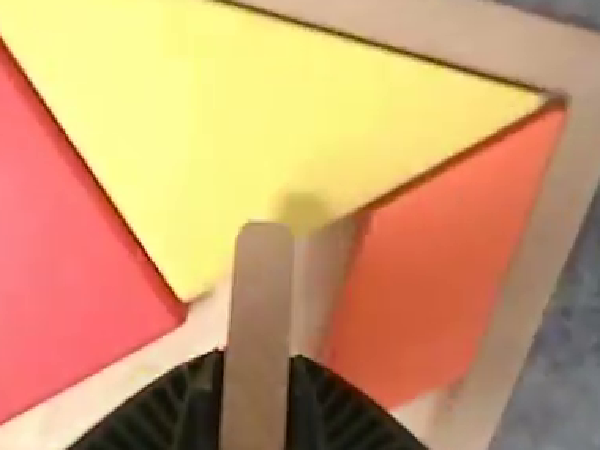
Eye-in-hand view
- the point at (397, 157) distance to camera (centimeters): 12.0
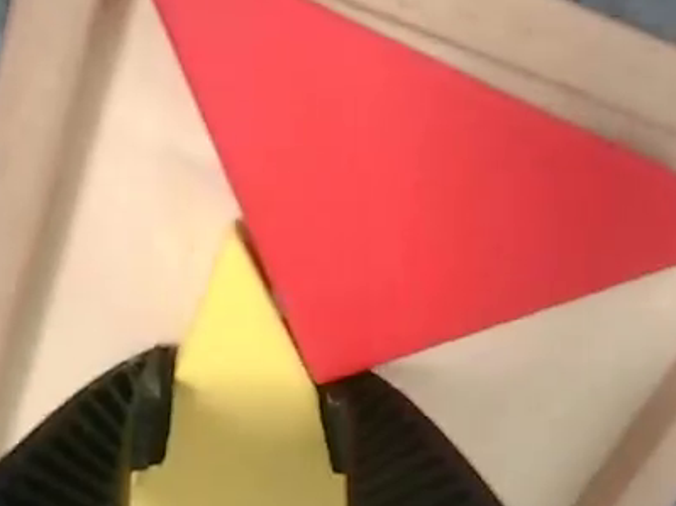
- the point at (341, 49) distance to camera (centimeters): 9.9
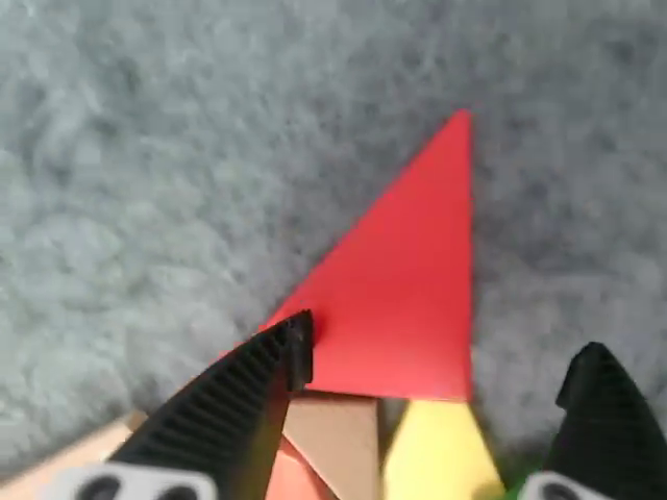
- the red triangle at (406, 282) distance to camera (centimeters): 11.5
